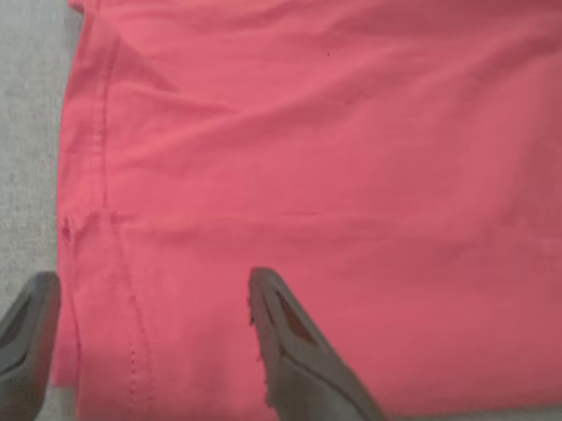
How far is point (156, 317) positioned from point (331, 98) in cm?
14.3

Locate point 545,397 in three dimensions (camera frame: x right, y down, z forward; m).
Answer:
(0.081, 0.059, 0.169)

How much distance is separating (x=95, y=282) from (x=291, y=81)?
14.4 cm

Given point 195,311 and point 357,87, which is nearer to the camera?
point 195,311

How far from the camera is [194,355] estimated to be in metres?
0.125

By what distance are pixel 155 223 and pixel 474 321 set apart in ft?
0.350

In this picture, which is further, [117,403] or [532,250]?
[532,250]

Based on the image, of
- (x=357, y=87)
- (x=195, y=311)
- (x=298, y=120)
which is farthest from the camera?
(x=357, y=87)

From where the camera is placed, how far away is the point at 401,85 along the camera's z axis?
0.260 metres

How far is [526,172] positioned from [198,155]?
0.143 m

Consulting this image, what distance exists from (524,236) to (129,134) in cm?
15.2

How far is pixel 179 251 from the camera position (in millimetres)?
147

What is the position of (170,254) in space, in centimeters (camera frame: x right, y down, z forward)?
(-3.4, 1.3, 14.5)

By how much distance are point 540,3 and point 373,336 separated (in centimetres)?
26.3

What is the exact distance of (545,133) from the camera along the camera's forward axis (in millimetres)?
265

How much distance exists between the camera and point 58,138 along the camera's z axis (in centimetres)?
17.3

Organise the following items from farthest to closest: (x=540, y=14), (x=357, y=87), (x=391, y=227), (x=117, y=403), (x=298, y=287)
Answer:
(x=540, y=14) → (x=357, y=87) → (x=391, y=227) → (x=298, y=287) → (x=117, y=403)

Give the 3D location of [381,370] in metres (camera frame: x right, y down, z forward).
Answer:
(0.028, 0.046, 0.146)

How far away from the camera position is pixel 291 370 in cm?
8.1

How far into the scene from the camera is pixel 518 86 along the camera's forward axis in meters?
0.288

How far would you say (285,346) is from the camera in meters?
0.084

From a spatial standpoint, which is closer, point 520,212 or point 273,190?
point 273,190

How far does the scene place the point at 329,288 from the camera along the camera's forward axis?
0.527 feet
